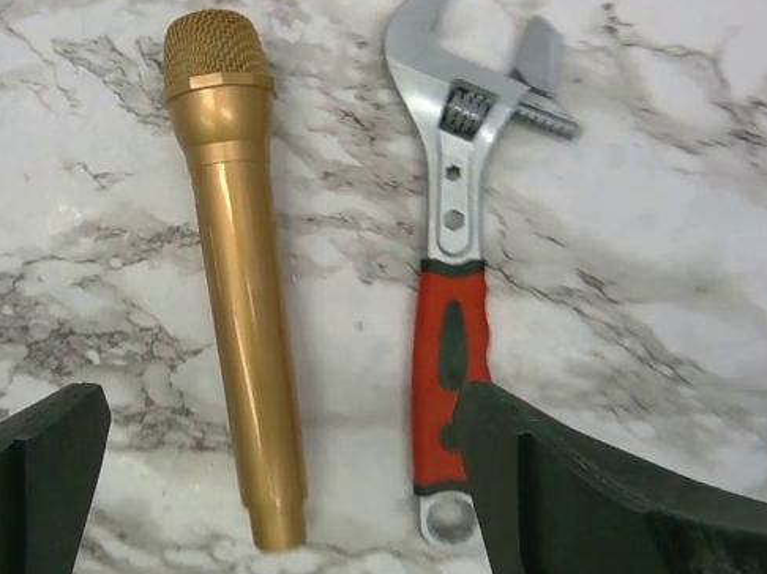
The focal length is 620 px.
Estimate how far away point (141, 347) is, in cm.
30.1
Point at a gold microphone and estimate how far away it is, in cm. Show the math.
Pixel: (284, 541)
Edges: (213, 11), (256, 545)
Size in the image = √((256 − 213)² + (545 − 11)²) = 536 px
Actual size ≈ 23.1 cm
Distance from the camera = focal length × actual size / size in the image = 620 × 23.1 / 536 = 26.7 cm
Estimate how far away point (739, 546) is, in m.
0.053
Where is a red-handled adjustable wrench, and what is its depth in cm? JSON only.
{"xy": [455, 249], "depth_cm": 27.6}
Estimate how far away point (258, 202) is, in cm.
26.1
